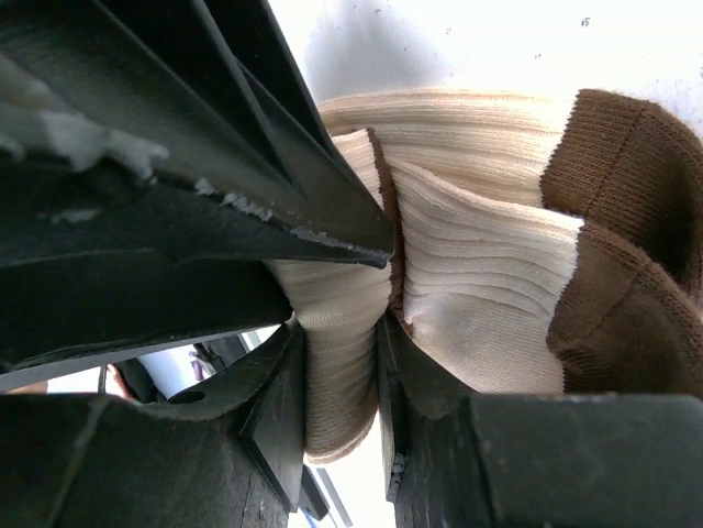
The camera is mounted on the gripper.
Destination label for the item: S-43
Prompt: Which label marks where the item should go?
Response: The item should go to the spot labelled S-43.

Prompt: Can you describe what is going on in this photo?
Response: Black gripper jaws are pinching a fold of ribbed fabric that looks like a sock, in beige and brown. Behind it is a bright white surface with a few dark specks. Some unclear background items show through the gap at the lower left.

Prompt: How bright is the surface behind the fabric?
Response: Very bright, nearly washed out

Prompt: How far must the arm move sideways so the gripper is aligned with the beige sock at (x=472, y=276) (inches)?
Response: 1.4 to the right

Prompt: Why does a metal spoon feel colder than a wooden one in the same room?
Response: Metal conducts heat away from your hand faster than wood does.

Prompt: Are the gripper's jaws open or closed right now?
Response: Closed on some fabric

